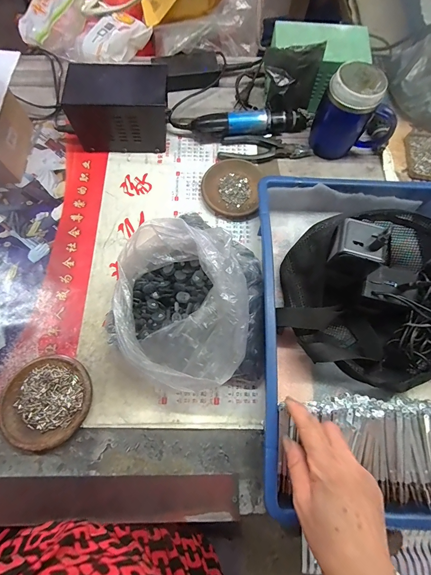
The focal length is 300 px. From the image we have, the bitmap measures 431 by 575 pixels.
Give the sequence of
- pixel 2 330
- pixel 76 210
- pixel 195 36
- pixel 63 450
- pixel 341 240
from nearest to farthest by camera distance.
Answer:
1. pixel 341 240
2. pixel 63 450
3. pixel 2 330
4. pixel 76 210
5. pixel 195 36

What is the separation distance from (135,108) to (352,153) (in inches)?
15.69

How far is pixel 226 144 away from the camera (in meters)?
0.543

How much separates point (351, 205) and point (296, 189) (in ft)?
0.301

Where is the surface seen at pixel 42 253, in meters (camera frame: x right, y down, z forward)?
(-0.280, -0.057, 0.471)

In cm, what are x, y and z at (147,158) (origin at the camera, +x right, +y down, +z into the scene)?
(-12.4, -23.8, 53.3)

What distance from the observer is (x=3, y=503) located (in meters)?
0.363

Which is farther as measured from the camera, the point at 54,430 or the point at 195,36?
the point at 195,36

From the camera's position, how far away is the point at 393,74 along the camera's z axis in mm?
562

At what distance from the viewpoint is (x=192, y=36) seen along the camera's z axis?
1.915 ft

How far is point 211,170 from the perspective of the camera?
0.517 m

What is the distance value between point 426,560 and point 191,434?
2.973 ft

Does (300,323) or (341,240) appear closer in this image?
(341,240)

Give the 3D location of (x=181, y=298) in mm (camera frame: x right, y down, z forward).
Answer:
(-48, 14, 408)

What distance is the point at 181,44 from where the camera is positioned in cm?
58.9

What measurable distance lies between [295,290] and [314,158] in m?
0.276

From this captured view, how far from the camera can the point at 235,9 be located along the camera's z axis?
595mm

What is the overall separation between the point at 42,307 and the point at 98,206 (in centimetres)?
19.1

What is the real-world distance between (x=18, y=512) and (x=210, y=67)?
0.748m

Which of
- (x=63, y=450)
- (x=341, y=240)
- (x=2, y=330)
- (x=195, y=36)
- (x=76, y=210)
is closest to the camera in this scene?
(x=341, y=240)

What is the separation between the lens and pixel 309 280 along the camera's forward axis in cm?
41.2

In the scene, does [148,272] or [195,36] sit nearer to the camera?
[148,272]

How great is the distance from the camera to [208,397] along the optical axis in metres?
0.411
